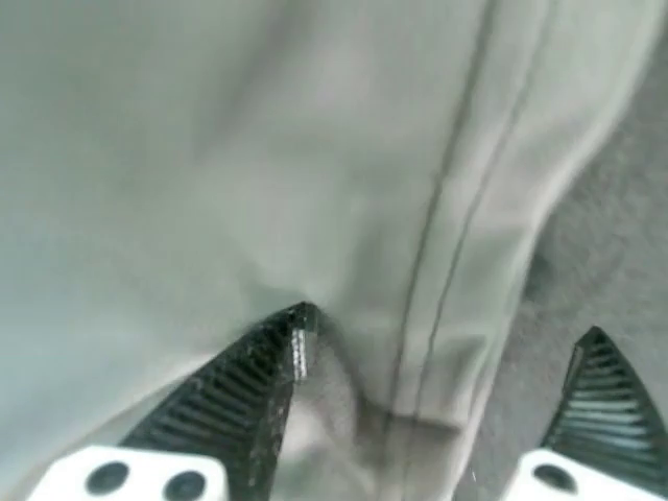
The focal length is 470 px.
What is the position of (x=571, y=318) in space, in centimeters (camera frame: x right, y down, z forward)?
(6.4, 1.9, 13.4)

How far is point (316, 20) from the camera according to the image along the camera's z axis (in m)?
0.116

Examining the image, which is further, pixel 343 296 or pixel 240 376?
pixel 343 296

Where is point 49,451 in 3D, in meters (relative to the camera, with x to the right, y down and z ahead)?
(-0.093, 0.063, 0.149)

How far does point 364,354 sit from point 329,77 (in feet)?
0.266

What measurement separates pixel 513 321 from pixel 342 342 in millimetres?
51

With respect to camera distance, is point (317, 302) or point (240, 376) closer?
point (240, 376)

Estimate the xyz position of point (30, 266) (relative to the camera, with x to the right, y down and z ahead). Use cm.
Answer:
(-8.8, 0.4, 13.2)

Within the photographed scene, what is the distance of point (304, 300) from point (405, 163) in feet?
0.164

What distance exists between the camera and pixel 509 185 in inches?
5.08

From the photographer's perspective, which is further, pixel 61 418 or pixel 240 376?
pixel 61 418

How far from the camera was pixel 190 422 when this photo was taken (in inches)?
3.50

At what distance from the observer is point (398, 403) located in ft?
0.493

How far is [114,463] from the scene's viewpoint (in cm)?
7.5

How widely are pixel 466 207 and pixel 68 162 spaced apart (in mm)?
108

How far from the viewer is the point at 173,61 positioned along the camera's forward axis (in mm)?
118

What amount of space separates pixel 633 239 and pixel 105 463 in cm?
13.4

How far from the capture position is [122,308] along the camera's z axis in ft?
0.460

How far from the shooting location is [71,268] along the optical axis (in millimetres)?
135

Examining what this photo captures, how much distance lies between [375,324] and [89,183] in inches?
3.54

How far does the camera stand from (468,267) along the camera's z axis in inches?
5.36
